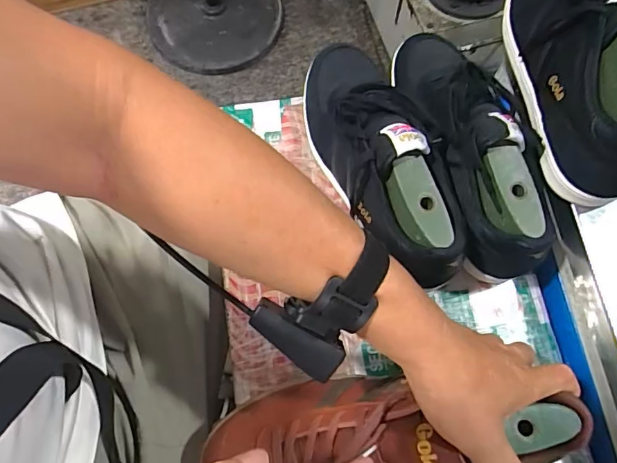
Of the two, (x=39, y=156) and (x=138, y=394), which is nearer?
(x=39, y=156)

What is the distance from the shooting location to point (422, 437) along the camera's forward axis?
32.8cm

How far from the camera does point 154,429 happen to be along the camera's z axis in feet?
1.414

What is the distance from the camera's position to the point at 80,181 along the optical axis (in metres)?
0.255

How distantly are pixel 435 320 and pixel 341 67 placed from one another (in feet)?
1.023

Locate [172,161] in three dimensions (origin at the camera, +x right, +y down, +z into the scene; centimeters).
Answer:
(-7.1, -3.7, 24.8)

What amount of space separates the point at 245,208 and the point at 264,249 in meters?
0.029

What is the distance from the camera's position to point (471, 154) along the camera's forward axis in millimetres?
418

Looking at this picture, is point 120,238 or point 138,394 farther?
point 120,238

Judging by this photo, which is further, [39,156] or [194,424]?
[194,424]

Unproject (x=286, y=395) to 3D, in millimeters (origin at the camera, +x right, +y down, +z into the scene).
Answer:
(-19, 145, 420)

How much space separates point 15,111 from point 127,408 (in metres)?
0.306

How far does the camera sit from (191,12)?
137.6 cm

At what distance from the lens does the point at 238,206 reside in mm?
261

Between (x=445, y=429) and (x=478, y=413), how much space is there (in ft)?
0.082

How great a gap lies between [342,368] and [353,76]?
302 millimetres

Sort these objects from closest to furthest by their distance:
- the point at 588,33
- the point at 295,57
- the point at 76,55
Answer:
the point at 76,55 → the point at 588,33 → the point at 295,57

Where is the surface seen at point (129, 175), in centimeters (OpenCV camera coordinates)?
(-9.5, -3.0, 25.2)

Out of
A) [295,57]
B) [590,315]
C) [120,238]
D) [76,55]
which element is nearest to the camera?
[76,55]

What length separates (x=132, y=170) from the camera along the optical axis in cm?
25.0

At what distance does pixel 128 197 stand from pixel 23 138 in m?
0.060

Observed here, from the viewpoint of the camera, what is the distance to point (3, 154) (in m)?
0.219

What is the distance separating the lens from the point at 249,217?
10.41 inches
